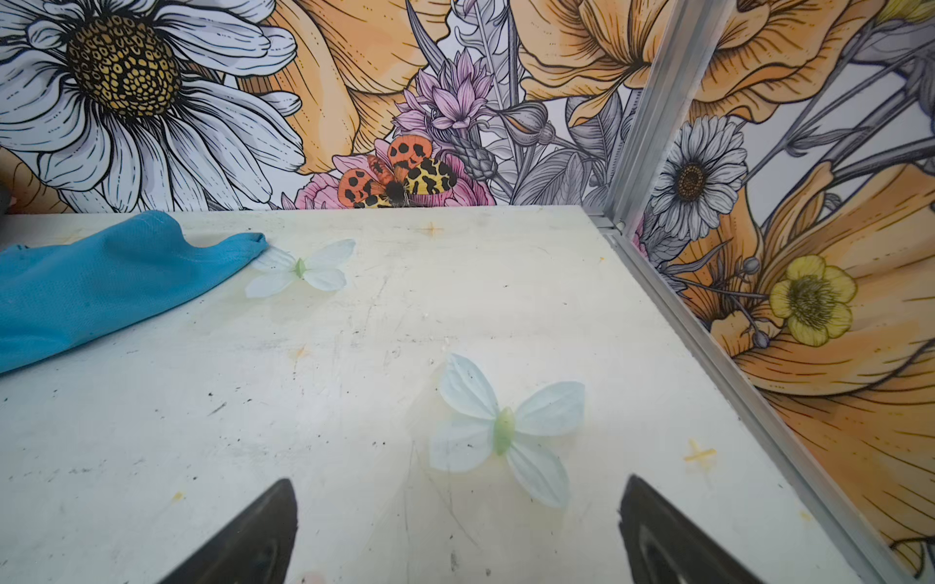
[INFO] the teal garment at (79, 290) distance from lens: 0.225 m
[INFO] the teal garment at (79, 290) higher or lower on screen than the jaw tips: higher
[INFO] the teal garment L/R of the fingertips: left
